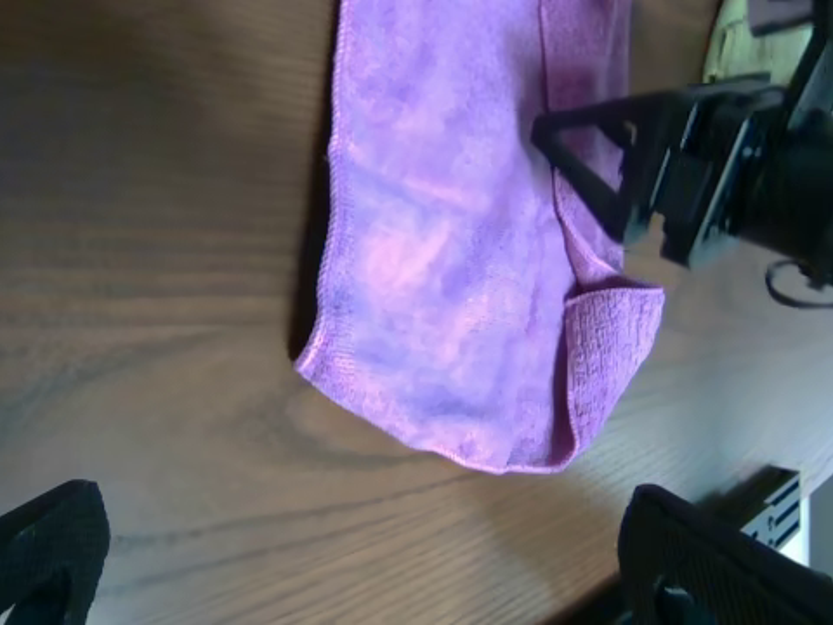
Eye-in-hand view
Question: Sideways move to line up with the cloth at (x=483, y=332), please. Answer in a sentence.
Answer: The lateral move that lines the hand up with the cloth at (x=483, y=332) is 65 mm to the right.

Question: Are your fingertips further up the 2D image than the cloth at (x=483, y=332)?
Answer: No.

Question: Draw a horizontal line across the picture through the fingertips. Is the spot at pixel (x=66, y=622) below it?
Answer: Yes.

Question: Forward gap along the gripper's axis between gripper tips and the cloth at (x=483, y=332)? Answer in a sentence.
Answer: Along the gripper's pointing direction, the cloth at (x=483, y=332) lies ahead of the fingertips by 186 mm.

